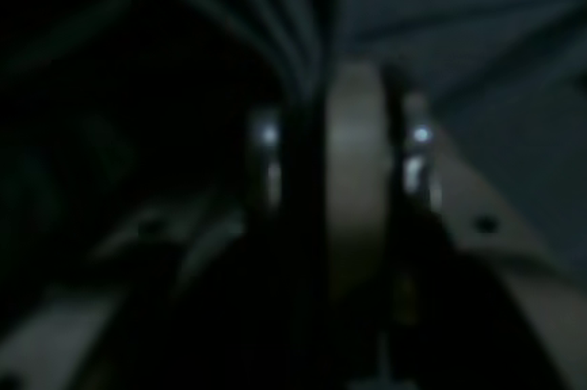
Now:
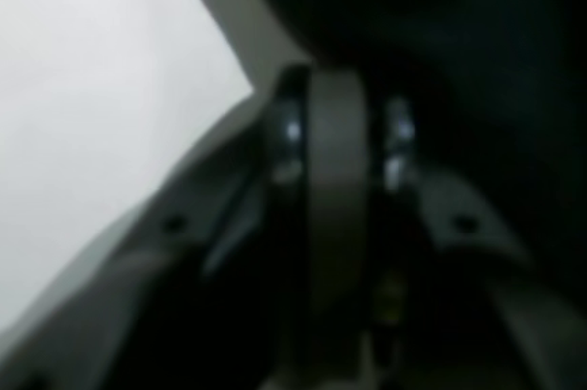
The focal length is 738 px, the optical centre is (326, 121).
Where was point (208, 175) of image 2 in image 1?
on the gripper
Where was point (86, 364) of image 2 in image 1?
on the gripper
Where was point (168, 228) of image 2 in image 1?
on the gripper
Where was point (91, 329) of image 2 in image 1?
on the gripper
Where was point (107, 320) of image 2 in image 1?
on the gripper
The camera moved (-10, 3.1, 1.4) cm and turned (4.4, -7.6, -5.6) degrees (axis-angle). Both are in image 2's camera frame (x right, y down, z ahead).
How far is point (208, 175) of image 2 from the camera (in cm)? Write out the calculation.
Same point in image 1: it moves with the camera, so can't triangulate
Depth by eye ≈ 9.7 cm
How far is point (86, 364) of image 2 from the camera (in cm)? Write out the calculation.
Same point in image 1: it moves with the camera, so can't triangulate
Depth by eye ≈ 6.6 cm
